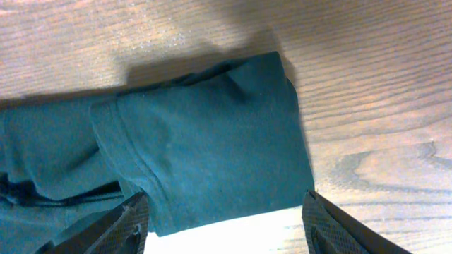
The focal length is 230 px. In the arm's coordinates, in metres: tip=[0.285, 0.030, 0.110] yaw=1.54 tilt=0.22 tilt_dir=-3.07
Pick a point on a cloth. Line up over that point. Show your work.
Cloth: at (193, 141)
Going straight down, the gripper lands at: (227, 147)
Error right in the picture ≈ -0.026 m
Error up in the picture ≈ 0.005 m
Picture right, in the arm's axes = (cos(yaw), sin(yaw)) = (cos(1.54), sin(1.54)) = (0.031, 1.000)
Picture up, in the arm's axes = (-sin(yaw), cos(yaw)) = (-1.000, 0.031)
Move = error right × picture right + error up × picture up = -0.026 × (0.031, 1.000) + 0.005 × (-1.000, 0.031) = (-0.006, -0.026) m
Goal = tip + move = (0.285, 0.030) + (-0.006, -0.026) = (0.279, 0.004) m
Distance to move = √((-0.006)² + (-0.026)²) = 0.027 m
Lined up already (within 0.02 m)? 0.027 ≥ 0.02, so no
